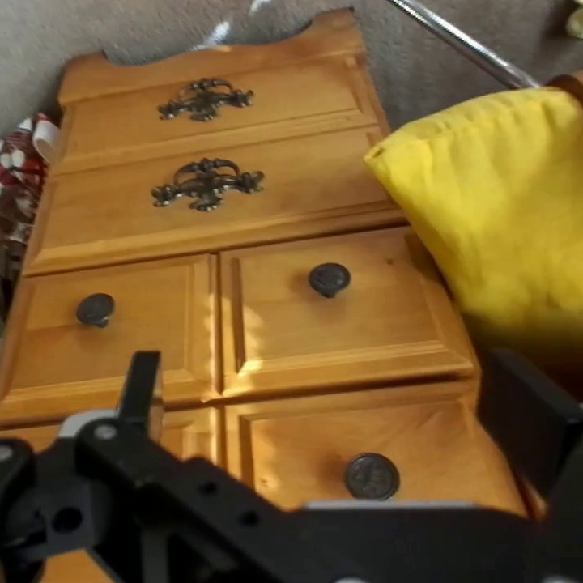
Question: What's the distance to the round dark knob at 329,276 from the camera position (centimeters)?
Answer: 44.3

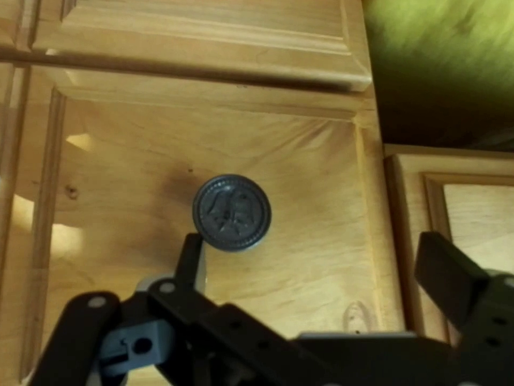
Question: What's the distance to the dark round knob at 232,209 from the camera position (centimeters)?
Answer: 15.2

